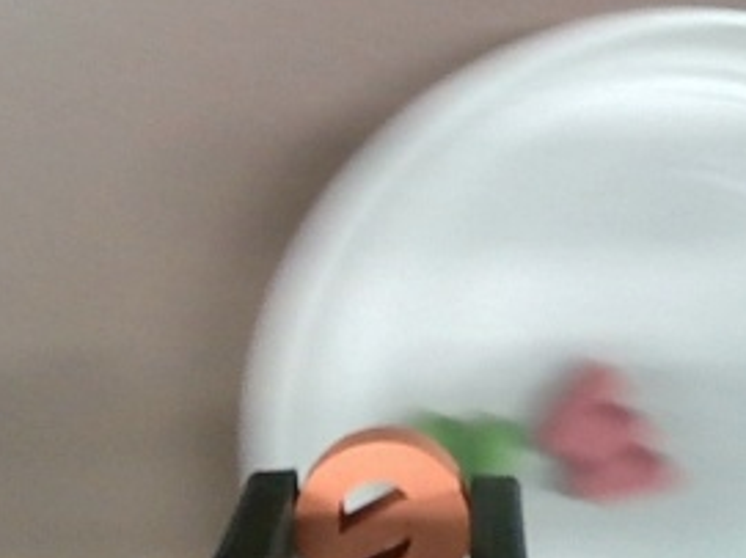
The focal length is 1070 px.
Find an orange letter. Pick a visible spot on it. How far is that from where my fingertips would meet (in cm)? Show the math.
Where the fingertips would meet: at (388, 540), depth ≈ 16.4 cm
Orange letter: at (392, 548), depth ≈ 15.1 cm
Forward = object depth - fingertip depth = 15.1 - 16.4 = -1.3 cm
Right of the fingertips ≈ 0.1 cm
Down from the fingertips ≈ -0.4 cm
Straight-line distance = √(forward² + right² + down²) = √((-1.3)² + 0.1² + (-0.4)²) = 1.4 cm
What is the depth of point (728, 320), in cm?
26.6
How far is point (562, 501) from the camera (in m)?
0.268
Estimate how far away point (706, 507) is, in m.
0.273
